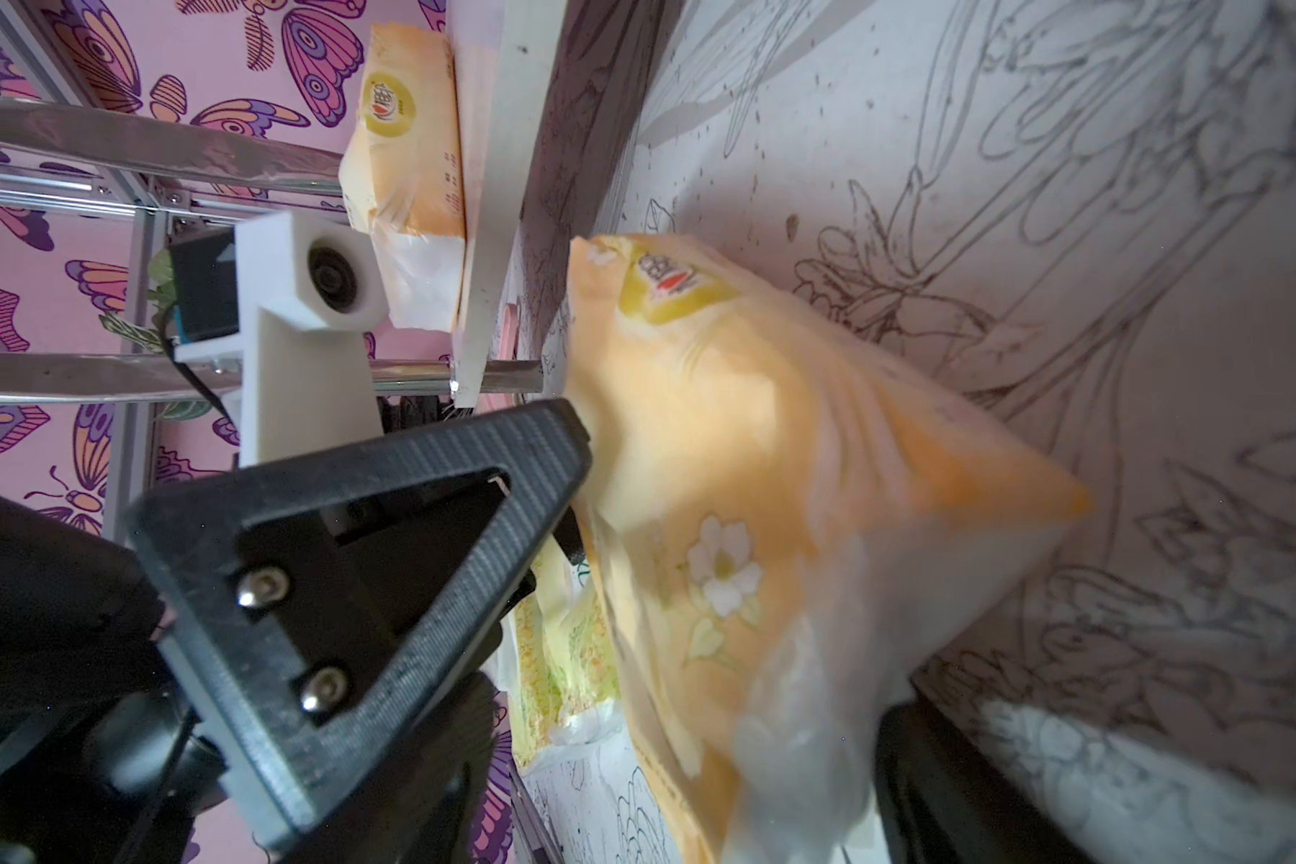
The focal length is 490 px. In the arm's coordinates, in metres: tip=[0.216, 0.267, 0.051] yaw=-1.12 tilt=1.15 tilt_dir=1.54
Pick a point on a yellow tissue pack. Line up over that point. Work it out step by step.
Yellow tissue pack: at (400, 163)
Where the gripper would land: (850, 650)
Offset right in the image ≈ -0.184 m
Offset up in the image ≈ 0.160 m
Image right, in the arm's axes = (cos(yaw), sin(yaw)) = (cos(-1.12), sin(-1.12)) = (0.436, -0.900)
Image up, in the arm's axes = (-sin(yaw), cos(yaw)) = (0.900, 0.436)
Move = offset right * image right + offset up * image up = -0.184 * (0.436, -0.900) + 0.160 * (0.900, 0.436) = (0.064, 0.235) m
New position = tip + move = (0.216, 0.267) + (0.064, 0.235) = (0.280, 0.502) m
Distance to move = sqrt(0.064^2 + 0.235^2) = 0.244 m
Already lined up (within 0.02 m)? 0.244 >= 0.02, so no
